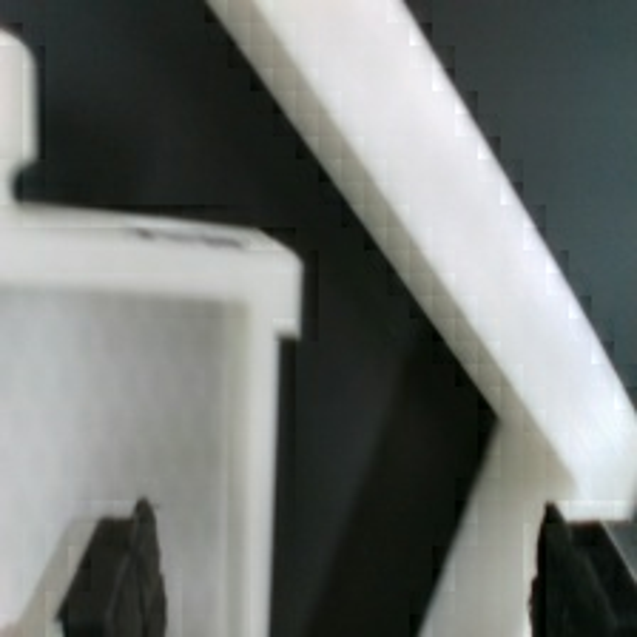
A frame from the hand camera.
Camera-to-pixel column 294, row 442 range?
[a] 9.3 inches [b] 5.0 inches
[b] 5.0 inches
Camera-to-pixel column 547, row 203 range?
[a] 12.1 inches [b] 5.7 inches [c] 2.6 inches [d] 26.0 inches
[b] 5.7 inches
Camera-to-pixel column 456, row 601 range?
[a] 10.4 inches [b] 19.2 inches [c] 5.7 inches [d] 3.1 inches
[c] 5.7 inches
